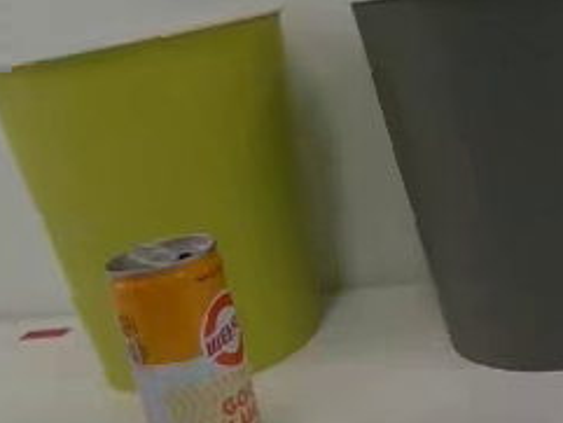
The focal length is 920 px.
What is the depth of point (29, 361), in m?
0.71
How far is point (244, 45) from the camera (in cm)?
56.5
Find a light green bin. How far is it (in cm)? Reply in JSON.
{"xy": [155, 162], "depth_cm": 55.1}
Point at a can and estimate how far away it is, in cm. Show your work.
Position in the image: (202, 391)
Edge pixels: (138, 399), (250, 366)
Size in pixels = √((250 - 138)² + (399 - 366)²) = 117 px
Physical size ≈ 5.3 cm
Depth = focal length · physical size / size in pixels = 920 · 5.3 / 117 = 41.7 cm
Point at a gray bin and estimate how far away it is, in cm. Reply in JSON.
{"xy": [540, 176], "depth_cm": 49.5}
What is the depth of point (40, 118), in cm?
54.1
